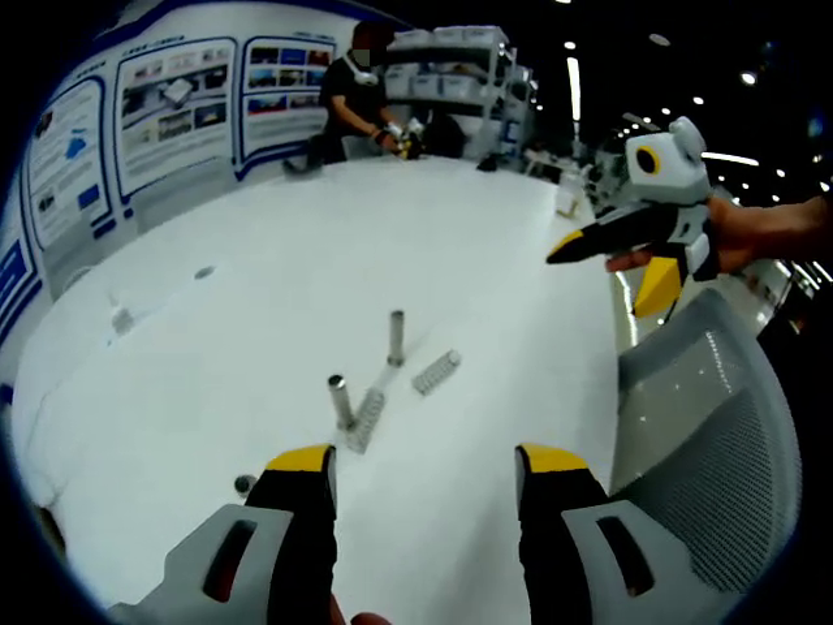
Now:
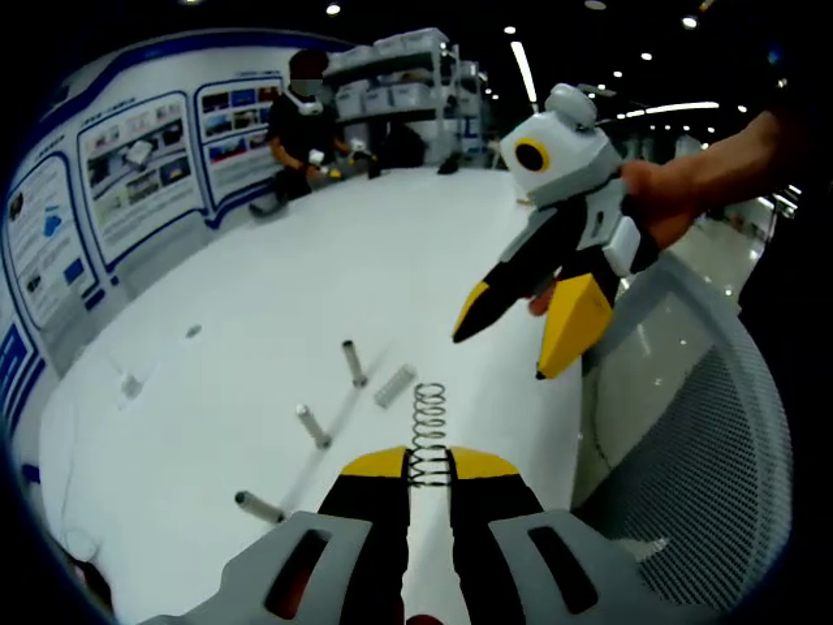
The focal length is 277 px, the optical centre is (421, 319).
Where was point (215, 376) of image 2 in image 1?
[224, 327]
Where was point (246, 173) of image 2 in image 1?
[281, 131]
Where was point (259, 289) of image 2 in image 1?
[286, 243]
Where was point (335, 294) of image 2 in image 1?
[371, 264]
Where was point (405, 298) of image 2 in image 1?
[448, 282]
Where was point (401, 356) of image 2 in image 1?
[445, 341]
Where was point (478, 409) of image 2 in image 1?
[521, 411]
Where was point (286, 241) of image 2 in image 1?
[320, 202]
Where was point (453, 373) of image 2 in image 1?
[500, 369]
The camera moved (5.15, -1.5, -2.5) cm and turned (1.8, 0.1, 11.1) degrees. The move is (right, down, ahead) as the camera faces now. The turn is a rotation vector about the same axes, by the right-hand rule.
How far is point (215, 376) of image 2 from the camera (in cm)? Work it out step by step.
Match in image 1: (224, 327)
Lens distortion: too large to triangulate
Estimated depth: about 29.7 cm
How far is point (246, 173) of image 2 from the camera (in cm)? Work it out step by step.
Match in image 1: (281, 131)
Lens distortion: too large to triangulate
Estimated depth: about 177.5 cm
